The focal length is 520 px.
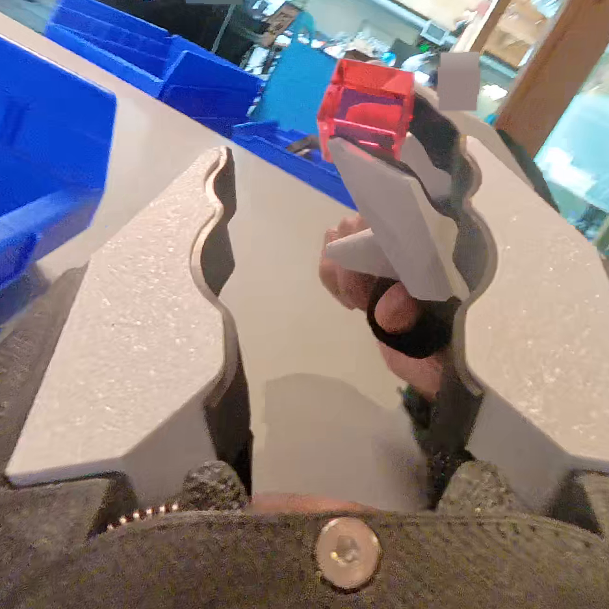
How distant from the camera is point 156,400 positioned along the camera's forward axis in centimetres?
7.5

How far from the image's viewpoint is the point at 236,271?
0.40 m

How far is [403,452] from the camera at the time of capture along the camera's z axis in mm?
323

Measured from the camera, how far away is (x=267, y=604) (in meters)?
0.05

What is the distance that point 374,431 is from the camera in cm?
32.5

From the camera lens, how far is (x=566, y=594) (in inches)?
2.05
